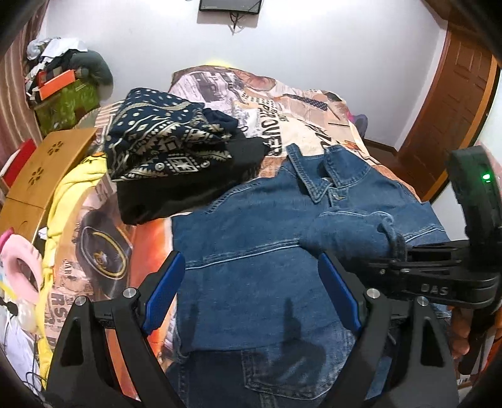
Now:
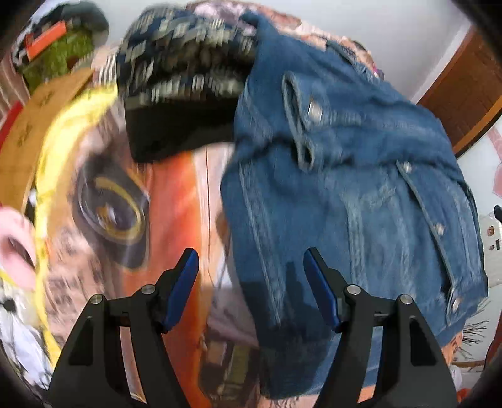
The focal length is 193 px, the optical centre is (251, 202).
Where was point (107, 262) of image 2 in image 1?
[98, 291]
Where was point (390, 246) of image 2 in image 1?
[306, 290]
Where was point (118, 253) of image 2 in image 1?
[107, 285]
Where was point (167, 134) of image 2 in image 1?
[145, 201]
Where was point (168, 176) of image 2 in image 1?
[146, 233]
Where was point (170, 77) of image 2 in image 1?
[142, 161]
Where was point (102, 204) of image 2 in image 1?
[97, 248]
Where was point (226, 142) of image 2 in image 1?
[189, 208]
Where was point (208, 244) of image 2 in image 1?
hidden
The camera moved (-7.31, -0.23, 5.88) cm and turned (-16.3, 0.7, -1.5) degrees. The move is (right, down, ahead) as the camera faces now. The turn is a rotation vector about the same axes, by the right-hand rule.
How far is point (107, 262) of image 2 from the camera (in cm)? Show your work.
In image 1: (98, 291)
Lens distortion: too large to triangulate
Depth by eye ≈ 16.6 cm
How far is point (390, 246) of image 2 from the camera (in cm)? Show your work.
In image 1: (306, 290)
Lens distortion: too large to triangulate
Depth by eye ≈ 13.7 cm
